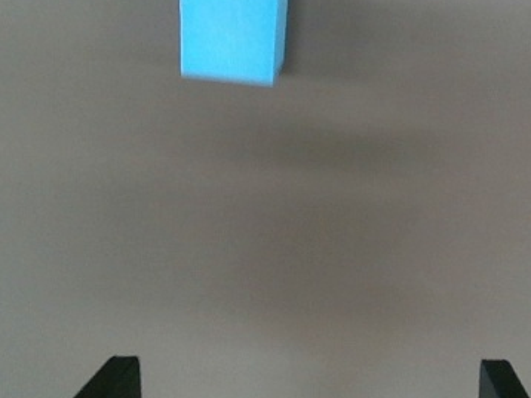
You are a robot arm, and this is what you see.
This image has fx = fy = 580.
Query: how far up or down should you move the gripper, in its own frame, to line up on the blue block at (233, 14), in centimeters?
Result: up: 13.2 centimetres
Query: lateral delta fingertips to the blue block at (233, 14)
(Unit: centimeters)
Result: left: 6.2 centimetres
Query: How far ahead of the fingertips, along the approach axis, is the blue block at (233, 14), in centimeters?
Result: about 20.9 centimetres
